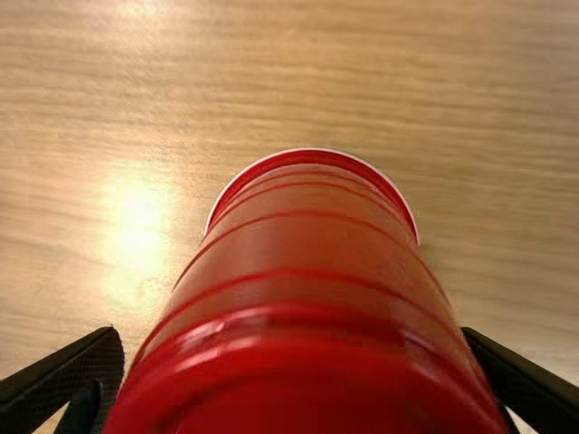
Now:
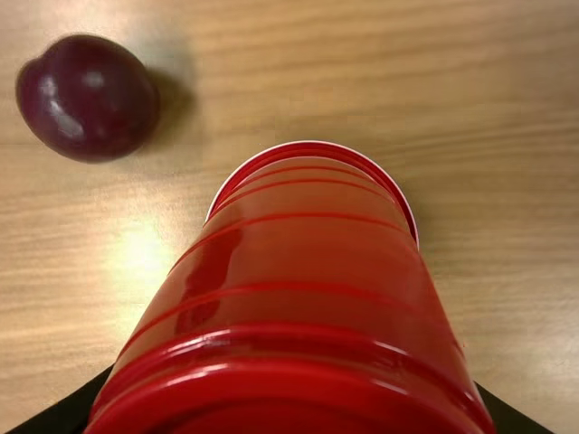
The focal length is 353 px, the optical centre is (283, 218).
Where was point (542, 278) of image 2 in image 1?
out of view
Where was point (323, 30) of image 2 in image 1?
[531, 271]
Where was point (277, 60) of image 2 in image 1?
[473, 285]
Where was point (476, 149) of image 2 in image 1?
out of view
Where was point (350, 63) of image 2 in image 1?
[545, 309]
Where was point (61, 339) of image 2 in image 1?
out of view
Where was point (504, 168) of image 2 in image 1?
out of view
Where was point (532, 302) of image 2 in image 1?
out of view
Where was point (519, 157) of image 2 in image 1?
out of view
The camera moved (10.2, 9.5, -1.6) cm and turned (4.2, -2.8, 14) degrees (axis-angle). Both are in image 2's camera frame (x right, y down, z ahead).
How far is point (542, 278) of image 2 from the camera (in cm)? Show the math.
Same point in image 1: out of view, so can't triangulate
Depth: about 17.4 cm
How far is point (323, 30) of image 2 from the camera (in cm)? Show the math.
Same point in image 1: (531, 271)
Lens distortion: small
With the camera's turn undone = (531, 271) rotated by (-4.2, 2.8, -14) degrees = (569, 233)
Disparity in x = 569 - 323 = 246 px
Pixels from centre = 569 - 283 = 286 px
Depth = (focal length * move right - pixels from centre * move ahead) / disparity = (353 * 10.2 - 286 * (-1.6)) / 246 = (3600.6 - (-457.6)) / 246 = 4058.2 / 246 = 16.5 cm
